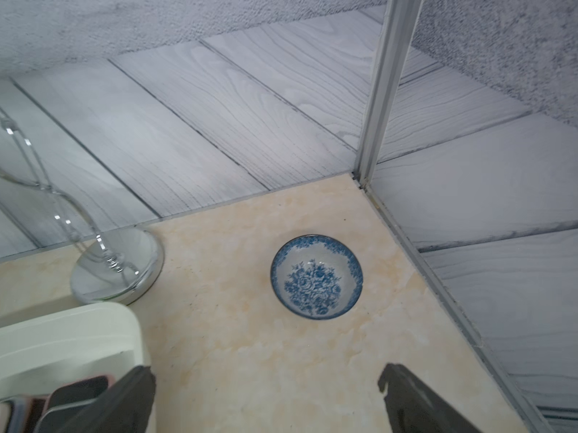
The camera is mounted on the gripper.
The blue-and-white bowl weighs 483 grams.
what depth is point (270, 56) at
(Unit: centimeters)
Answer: 36.8 cm
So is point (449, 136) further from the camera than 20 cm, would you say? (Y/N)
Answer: Y
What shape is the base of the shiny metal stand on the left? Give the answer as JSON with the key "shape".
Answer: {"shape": "round"}
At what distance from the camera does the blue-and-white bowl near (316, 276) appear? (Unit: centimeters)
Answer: 34.4 cm
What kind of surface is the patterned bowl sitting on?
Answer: A beige, marble-look surface
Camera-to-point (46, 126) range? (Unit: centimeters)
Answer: 31.8 cm
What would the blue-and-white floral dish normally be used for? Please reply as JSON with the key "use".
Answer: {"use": "holding food"}
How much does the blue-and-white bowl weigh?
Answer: The blue-and-white bowl weighs 483 grams.
